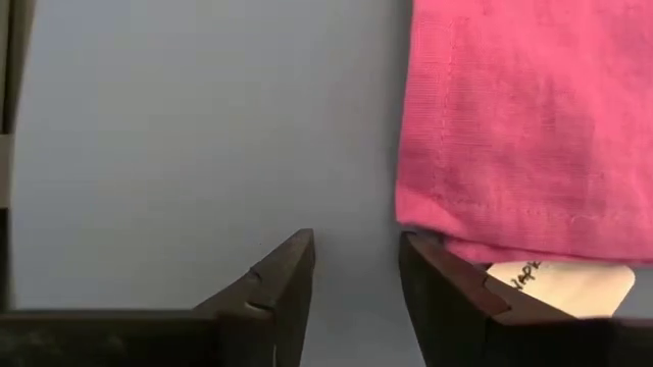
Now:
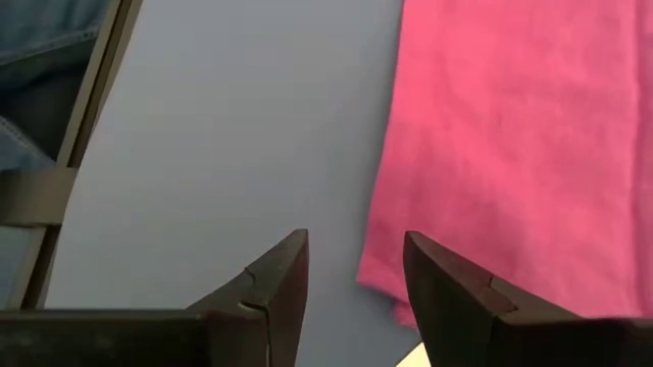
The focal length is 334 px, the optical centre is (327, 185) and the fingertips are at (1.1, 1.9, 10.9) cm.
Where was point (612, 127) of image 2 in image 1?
out of view
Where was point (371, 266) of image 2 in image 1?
[410, 200]
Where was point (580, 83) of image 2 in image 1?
out of view
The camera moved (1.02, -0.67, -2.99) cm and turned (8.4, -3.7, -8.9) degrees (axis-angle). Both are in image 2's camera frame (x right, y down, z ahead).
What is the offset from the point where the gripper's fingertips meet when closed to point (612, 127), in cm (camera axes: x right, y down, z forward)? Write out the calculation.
Match in image 1: out of view, so can't triangulate
Estimated depth ≈ 14.6 cm
Right of the camera ≈ 12.7 cm
Down from the camera ≈ -2.5 cm
From the fingertips = (right, down, depth) - fingertips = (12.7, -2.5, 14.6) - (1.1, 1.9, 10.9) = (11.6, -4.4, 3.7) cm
Between the fingers? no
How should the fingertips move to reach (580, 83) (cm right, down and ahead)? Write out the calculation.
Match in image 1: out of view, so can't triangulate
Estimated depth ≈ 15.2 cm
Right of the camera ≈ 11.7 cm
Down from the camera ≈ -4.7 cm
From the fingertips = (right, down, depth) - fingertips = (11.7, -4.7, 15.2) - (1.1, 1.9, 10.9) = (10.6, -6.6, 4.3) cm
Between the fingers? no
